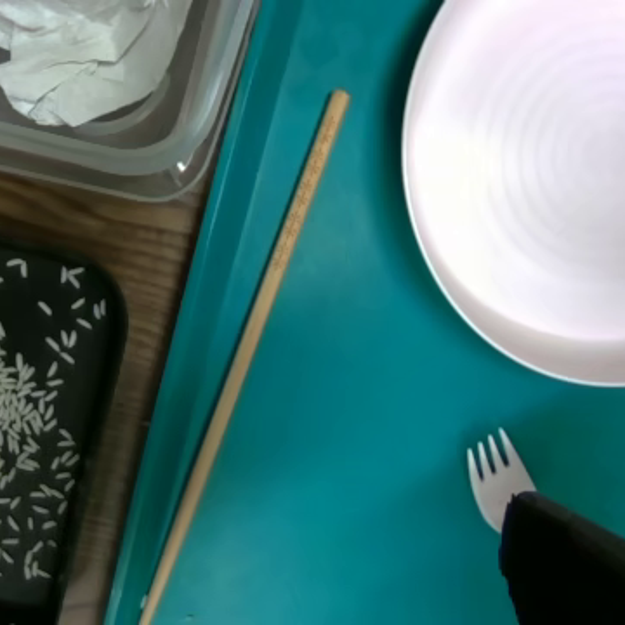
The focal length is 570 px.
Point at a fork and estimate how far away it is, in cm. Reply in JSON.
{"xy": [502, 480], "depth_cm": 24.1}
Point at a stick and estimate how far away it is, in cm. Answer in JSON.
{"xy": [341, 101], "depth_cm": 21.7}
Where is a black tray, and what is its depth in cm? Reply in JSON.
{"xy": [66, 283], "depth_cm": 22.4}
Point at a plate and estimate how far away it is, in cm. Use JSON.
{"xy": [594, 118], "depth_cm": 22.5}
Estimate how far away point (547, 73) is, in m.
0.221
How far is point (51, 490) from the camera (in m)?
0.235
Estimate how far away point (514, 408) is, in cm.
24.4
